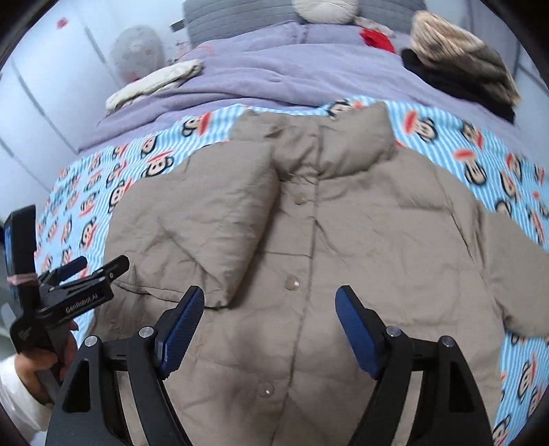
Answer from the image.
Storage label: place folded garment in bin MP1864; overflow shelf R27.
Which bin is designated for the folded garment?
Bin MP1864

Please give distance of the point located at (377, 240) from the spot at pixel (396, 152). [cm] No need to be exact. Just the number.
12

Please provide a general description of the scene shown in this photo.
A brown, buttoned garment with long sleeves is spread out on a bed, on top of a light blue cloth with a repeated cartoon face pattern. One sleeve is folded across the front of the garment, and purple bedding and pillows lie behind it. Black gripper jaws appear in the foreground, and a hand holding another black device is visible at the left.

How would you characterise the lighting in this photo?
The scene is brightly and fairly evenly lit, with only soft shadows.

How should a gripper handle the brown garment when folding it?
Pinch the fabric gently and move slowly.

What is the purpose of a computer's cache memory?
Cache memory stores frequently used data so that the processor can access it more quickly.

